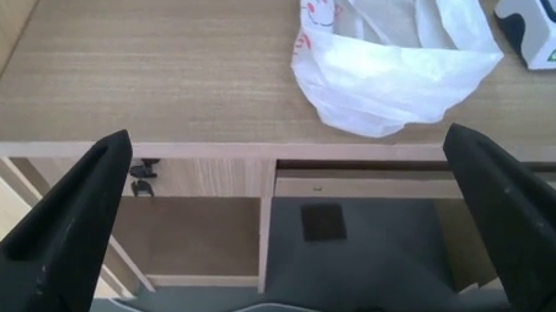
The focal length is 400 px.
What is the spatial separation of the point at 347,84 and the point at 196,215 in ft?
2.379

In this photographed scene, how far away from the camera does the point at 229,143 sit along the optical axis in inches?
16.34

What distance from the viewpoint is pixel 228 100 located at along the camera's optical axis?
44.7 cm

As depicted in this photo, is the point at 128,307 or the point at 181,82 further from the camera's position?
the point at 128,307

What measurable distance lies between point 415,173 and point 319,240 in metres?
0.636

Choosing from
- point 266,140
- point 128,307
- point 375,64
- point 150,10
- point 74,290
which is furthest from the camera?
point 128,307

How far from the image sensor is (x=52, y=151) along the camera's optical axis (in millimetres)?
412

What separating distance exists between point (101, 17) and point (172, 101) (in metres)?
0.178

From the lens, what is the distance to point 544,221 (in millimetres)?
93

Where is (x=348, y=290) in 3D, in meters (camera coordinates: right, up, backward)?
(0.178, -0.344, -1.057)

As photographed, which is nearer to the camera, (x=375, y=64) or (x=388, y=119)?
(x=375, y=64)

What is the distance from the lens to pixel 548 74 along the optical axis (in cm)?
50.4

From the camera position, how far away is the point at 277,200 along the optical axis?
1.178 metres

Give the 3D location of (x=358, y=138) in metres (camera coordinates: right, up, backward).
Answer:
(0.082, 0.018, -0.431)

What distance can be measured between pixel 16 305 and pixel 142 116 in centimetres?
37.8

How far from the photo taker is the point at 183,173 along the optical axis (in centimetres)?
48.4

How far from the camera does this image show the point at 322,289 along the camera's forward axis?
105.4 cm

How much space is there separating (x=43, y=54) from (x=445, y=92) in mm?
450

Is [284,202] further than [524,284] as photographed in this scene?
Yes

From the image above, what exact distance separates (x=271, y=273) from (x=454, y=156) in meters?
0.989

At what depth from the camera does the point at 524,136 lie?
448 mm

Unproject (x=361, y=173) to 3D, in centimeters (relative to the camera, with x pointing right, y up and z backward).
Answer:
(10.3, -2.3, -52.5)

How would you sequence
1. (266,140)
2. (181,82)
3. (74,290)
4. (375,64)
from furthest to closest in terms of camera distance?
(181,82), (266,140), (375,64), (74,290)
